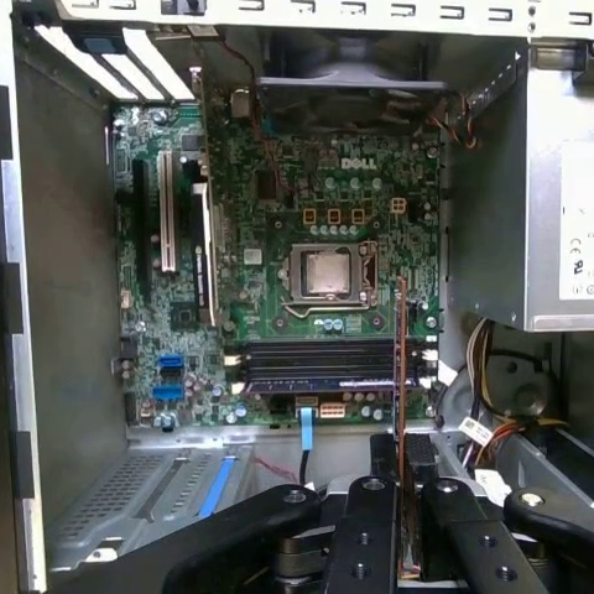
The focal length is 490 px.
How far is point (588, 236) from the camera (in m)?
0.24
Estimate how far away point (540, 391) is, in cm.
41.1
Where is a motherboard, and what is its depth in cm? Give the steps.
Location: (266, 246)
Edge pixels: (119, 261), (438, 258)
Size in the image = √((438 - 119)² + (261 - 258)²) = 319 px
True size ≈ 24.3 cm
Distance from the camera = focal length × true size / size in the image = 490 × 24.3 / 319 = 37.3 cm
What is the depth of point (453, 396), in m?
0.41
